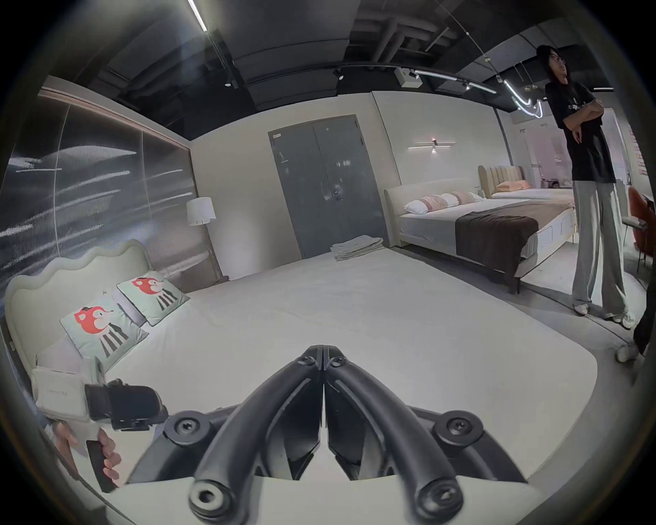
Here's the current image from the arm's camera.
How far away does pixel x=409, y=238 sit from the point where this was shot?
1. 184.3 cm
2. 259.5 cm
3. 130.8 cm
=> 2
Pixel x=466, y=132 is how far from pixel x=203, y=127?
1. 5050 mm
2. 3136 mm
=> 1
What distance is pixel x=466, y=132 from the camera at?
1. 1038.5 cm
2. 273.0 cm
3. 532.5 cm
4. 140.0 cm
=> 2
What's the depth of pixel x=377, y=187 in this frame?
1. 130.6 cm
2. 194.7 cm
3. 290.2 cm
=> 3
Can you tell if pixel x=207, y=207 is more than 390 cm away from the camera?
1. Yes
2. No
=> 2
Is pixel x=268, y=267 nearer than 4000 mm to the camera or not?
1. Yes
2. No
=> 1
